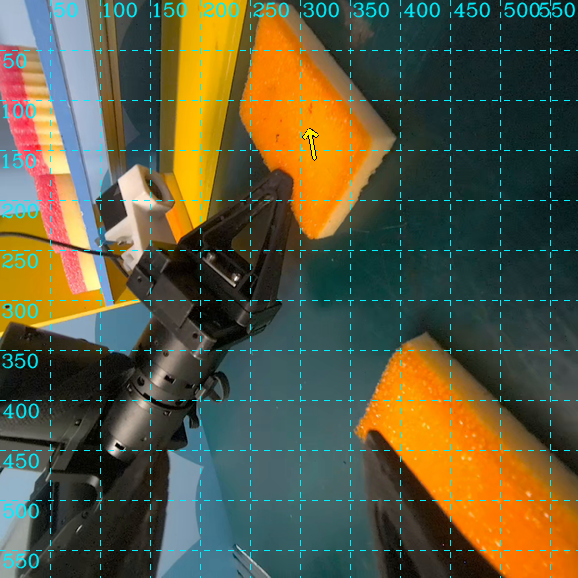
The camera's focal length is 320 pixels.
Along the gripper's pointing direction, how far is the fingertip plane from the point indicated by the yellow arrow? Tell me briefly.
About 12.6cm, forward only.
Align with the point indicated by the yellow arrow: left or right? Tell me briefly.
I'm going with right.
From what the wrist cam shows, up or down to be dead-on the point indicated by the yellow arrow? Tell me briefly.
Go up.
